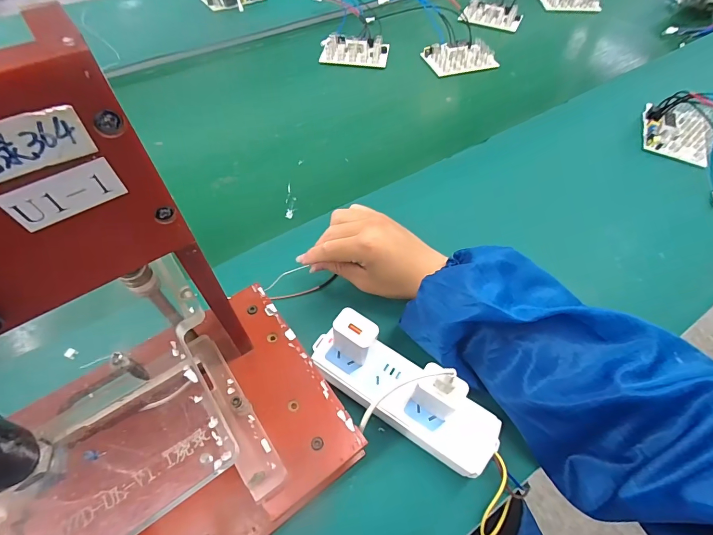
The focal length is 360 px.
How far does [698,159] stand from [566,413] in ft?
1.671

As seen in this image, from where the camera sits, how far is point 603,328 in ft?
0.988

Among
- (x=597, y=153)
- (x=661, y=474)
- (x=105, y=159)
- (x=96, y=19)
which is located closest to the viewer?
(x=105, y=159)

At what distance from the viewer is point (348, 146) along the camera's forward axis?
1.833 feet

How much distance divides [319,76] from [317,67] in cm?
1.8

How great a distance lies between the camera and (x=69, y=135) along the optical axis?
0.102 m

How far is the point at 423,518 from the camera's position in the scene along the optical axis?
0.298 metres

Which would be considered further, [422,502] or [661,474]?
[422,502]

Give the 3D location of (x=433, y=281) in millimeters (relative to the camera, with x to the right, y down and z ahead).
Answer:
(66, 12, 311)

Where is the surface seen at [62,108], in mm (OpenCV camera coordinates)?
(-78, -43, 97)

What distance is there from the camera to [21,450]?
0.126m

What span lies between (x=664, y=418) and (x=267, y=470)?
0.285 metres

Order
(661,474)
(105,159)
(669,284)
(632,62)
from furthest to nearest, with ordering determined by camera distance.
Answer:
(632,62) > (669,284) > (661,474) > (105,159)

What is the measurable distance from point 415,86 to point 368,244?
47.6 cm

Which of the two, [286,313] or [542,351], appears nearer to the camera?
[542,351]

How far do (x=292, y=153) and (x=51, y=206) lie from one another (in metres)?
0.465

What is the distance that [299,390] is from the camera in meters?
0.253

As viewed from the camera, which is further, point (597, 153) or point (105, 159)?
point (597, 153)

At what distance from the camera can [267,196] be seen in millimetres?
496

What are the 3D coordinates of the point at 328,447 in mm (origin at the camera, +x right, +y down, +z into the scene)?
(-18, 117, 235)

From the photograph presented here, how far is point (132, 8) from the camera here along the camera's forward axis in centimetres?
79.4

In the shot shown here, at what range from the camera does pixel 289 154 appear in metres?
0.549

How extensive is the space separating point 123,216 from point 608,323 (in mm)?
345
